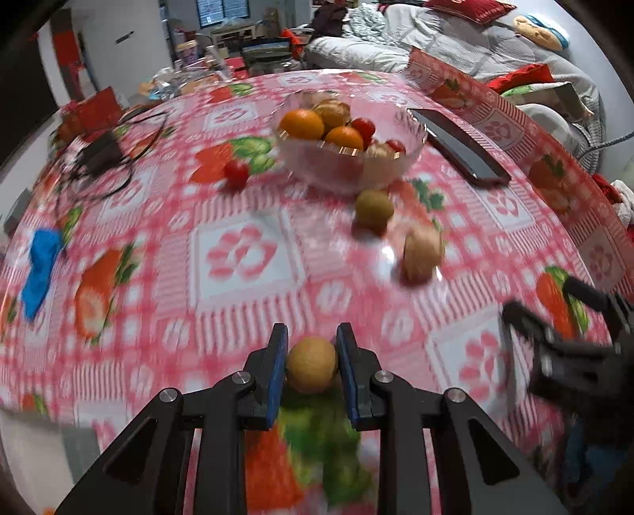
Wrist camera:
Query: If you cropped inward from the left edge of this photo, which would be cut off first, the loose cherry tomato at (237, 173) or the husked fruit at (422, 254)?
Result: the loose cherry tomato
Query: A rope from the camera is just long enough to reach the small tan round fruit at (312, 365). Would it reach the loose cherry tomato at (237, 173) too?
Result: no
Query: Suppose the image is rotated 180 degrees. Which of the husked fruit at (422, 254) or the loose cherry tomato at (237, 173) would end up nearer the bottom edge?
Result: the loose cherry tomato
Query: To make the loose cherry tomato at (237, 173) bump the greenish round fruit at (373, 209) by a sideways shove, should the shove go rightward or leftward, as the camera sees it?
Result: rightward
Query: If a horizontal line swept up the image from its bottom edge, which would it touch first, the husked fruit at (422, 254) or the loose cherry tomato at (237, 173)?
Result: the husked fruit
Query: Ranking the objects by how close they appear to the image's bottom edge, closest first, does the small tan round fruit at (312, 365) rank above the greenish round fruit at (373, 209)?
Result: yes
